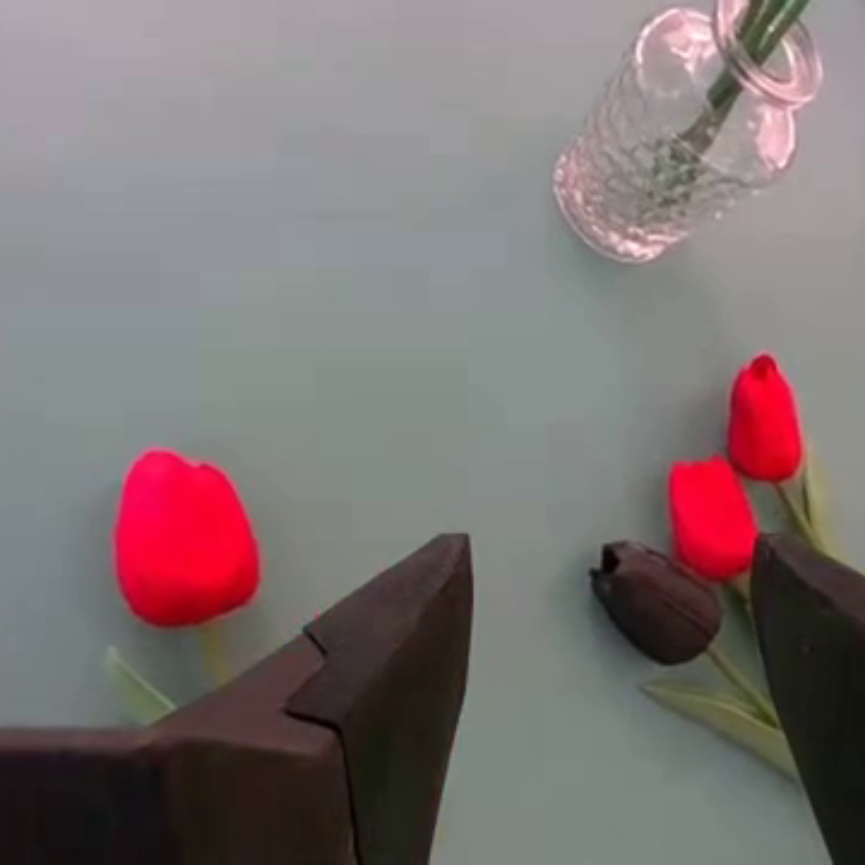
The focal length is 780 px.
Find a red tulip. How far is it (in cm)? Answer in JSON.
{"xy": [186, 544], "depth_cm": 19.7}
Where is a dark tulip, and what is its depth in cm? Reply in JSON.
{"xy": [654, 597], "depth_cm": 25.6}
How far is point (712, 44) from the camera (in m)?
0.26
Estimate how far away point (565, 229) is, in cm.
32.1
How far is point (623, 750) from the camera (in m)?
0.26
